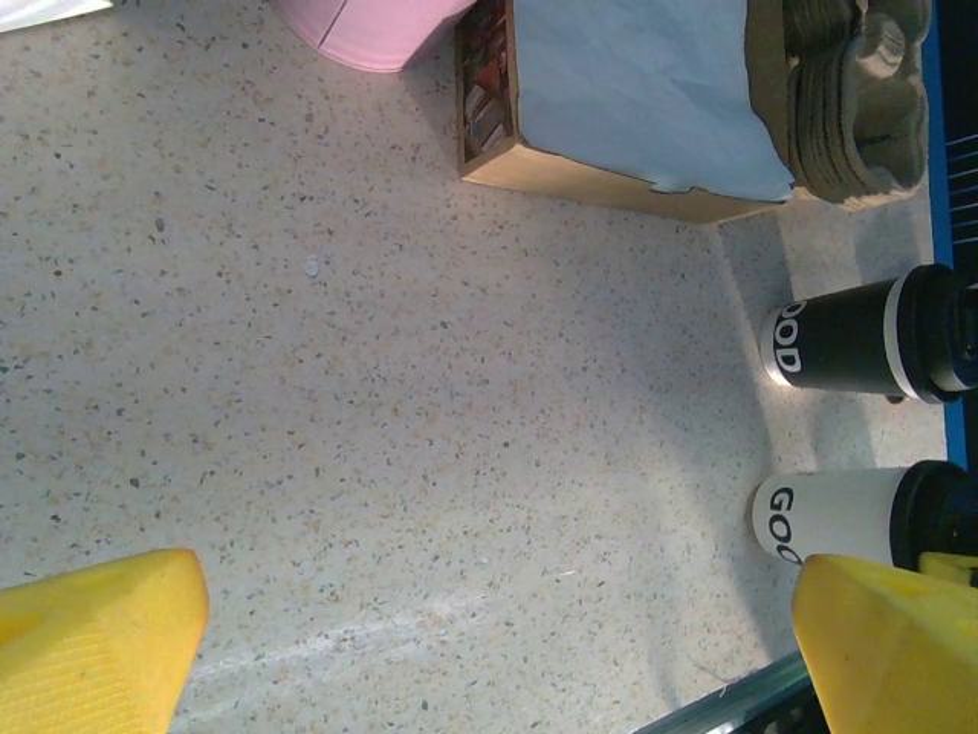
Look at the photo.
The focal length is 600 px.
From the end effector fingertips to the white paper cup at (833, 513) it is 351mm.
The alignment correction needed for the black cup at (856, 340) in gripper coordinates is 231mm to the right and 86mm down.
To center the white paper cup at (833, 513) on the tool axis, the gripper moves 209mm to the right and 175mm down.
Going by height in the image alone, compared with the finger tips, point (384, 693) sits lower.
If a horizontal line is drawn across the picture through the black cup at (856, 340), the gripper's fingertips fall below it.
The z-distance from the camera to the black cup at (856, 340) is 382mm.
